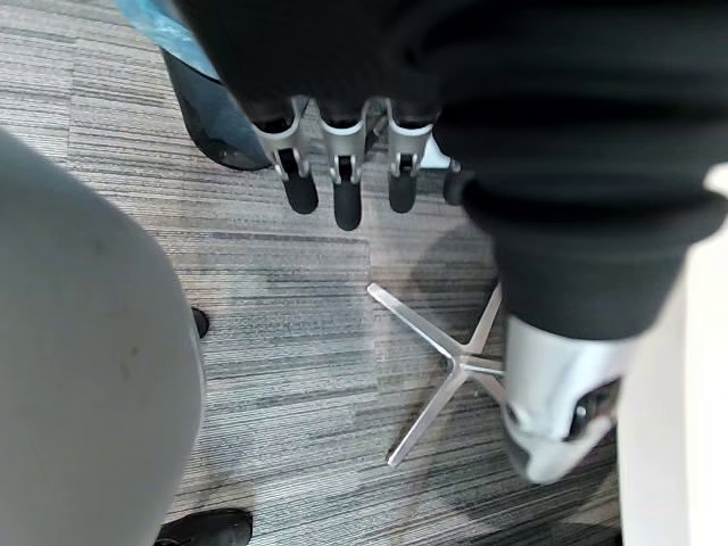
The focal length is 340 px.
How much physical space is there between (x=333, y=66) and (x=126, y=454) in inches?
5.32

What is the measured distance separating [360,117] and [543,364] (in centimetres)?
9.9

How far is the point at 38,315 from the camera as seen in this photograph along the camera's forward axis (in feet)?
0.323

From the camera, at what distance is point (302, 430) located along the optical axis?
59.2cm

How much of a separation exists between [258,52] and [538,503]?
0.951m

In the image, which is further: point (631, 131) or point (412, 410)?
point (412, 410)

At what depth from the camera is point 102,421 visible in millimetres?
110

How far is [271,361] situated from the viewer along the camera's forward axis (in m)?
0.586

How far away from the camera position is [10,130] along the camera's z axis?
482 mm

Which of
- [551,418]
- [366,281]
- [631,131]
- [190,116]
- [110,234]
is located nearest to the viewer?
[631,131]

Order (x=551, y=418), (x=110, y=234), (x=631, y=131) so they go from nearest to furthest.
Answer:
(x=631, y=131) → (x=551, y=418) → (x=110, y=234)

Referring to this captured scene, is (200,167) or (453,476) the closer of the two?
(200,167)

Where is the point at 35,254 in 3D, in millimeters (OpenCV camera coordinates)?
(-102, -9, 103)

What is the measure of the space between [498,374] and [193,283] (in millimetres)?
528

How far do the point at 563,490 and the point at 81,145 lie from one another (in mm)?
1138

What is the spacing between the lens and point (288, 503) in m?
0.570

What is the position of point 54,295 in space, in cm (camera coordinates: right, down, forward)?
(-9.8, 0.4, 10.5)

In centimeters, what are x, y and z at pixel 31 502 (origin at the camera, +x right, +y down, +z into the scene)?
(-8.8, 5.6, 8.6)

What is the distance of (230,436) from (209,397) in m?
0.070

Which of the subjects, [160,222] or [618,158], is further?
[160,222]

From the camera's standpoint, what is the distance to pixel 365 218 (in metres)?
0.687

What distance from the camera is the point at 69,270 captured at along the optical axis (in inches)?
4.41

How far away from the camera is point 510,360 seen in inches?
3.04
